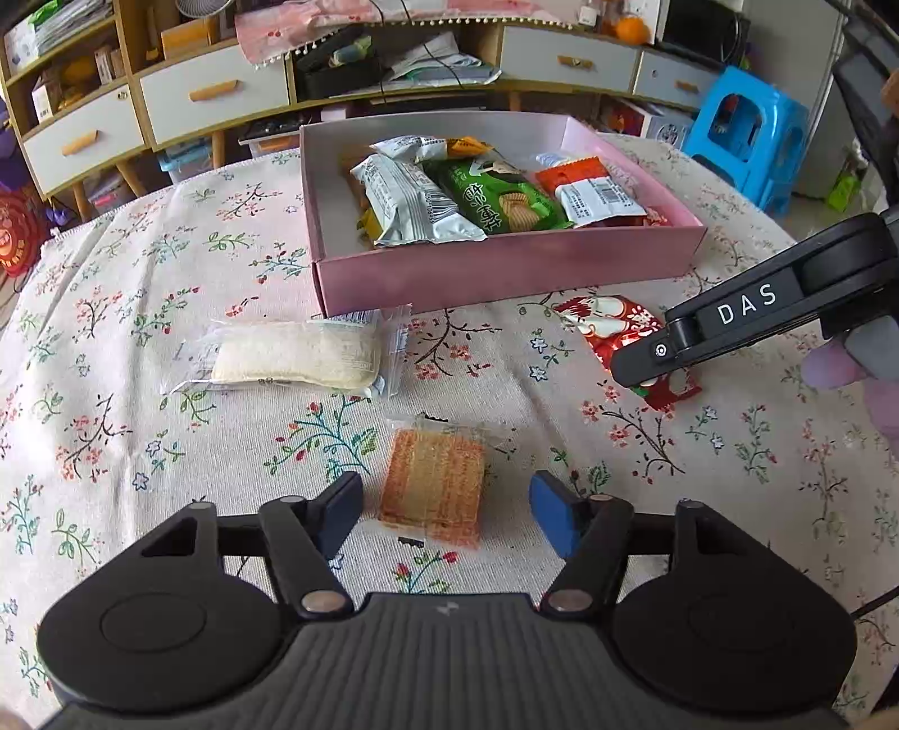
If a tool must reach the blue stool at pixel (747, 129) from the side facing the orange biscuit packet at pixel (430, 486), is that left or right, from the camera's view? Left.
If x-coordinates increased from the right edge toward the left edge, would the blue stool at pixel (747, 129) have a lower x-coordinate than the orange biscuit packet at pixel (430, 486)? Yes.
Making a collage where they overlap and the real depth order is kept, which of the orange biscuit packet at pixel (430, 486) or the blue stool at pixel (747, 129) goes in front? The orange biscuit packet.
